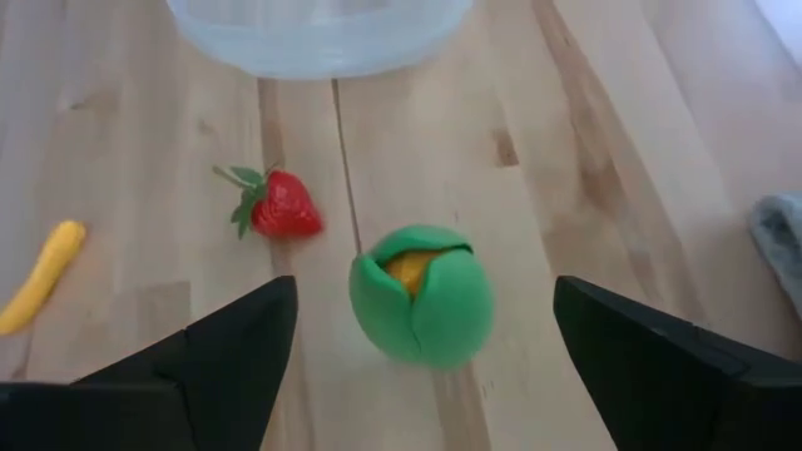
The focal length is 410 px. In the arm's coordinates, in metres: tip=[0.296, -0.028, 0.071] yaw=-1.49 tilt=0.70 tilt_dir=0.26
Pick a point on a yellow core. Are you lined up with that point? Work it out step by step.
Yellow core: pixel (405, 268)
Where the gripper would land if lowered straight down: (437, 294)
Offset right in the picture ≈ -0.008 m
Offset up in the picture ≈ 0.006 m
Picture right, in the arm's axes = (cos(yaw), sin(yaw)) = (cos(-1.49), sin(-1.49)) = (0.081, -0.997)
Picture up, in the arm's axes = (-sin(yaw), cos(yaw)) = (0.997, 0.081)
Move = offset right × picture right + offset up × picture up = -0.008 × (0.081, -0.997) + 0.006 × (0.997, 0.081) = (0.005, 0.008) m
Goal = tip + move = (0.296, -0.028) + (0.005, 0.008) = (0.301, -0.020) m
Distance to move = √(0.005² + 0.008²) = 0.009 m
Lined up (within 0.02 m)? 0.009 < 0.02, so yes
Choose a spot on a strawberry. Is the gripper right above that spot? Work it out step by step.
Strawberry: pixel (277, 212)
Where the gripper would land if lowered straight down: (437, 294)
Offset right in the picture ≈ -0.073 m
Offset up in the picture ≈ 0.046 m
Picture right, in the arm's axes = (cos(yaw), sin(yaw)) = (cos(-1.49), sin(-1.49)) = (0.081, -0.997)
Picture up, in the arm's axes = (-sin(yaw), cos(yaw)) = (0.997, 0.081)
Move = offset right × picture right + offset up × picture up = -0.073 × (0.081, -0.997) + 0.046 × (0.997, 0.081) = (0.040, 0.077) m
Goal = tip + move = (0.296, -0.028) + (0.040, 0.077) = (0.336, 0.049) m
Distance to move = √(0.040² + 0.077²) = 0.087 m
Lined up (within 0.02 m)? 0.087 ≥ 0.02, so no
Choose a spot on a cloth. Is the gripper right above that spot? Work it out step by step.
Cloth: pixel (775, 219)
Where the gripper would land if lowered straight down: (437, 294)
Offset right in the picture ≈ 0.143 m
Offset up in the picture ≈ 0.041 m
Picture right, in the arm's axes = (cos(yaw), sin(yaw)) = (cos(-1.49), sin(-1.49)) = (0.081, -0.997)
Picture up, in the arm's axes = (-sin(yaw), cos(yaw)) = (0.997, 0.081)
Move = offset right × picture right + offset up × picture up = 0.143 × (0.081, -0.997) + 0.041 × (0.997, 0.081) = (0.052, -0.139) m
Goal = tip + move = (0.296, -0.028) + (0.052, -0.139) = (0.348, -0.167) m
Distance to move = √(0.052² + (-0.139)²) = 0.148 m
Lined up (within 0.02 m)? 0.148 ≥ 0.02, so no
